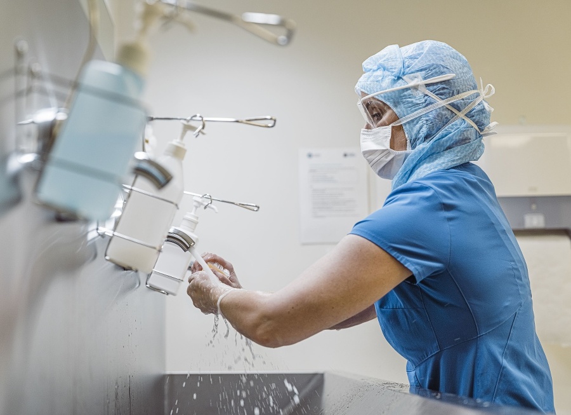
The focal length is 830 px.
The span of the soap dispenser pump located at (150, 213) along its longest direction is 0.22 m.
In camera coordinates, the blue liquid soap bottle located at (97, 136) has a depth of 0.94 m.
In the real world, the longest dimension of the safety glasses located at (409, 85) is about 0.20 m.
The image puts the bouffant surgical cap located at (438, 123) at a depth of 1.52 m.
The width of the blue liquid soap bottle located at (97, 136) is 0.09 m.
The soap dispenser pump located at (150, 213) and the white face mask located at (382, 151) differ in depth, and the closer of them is the soap dispenser pump.
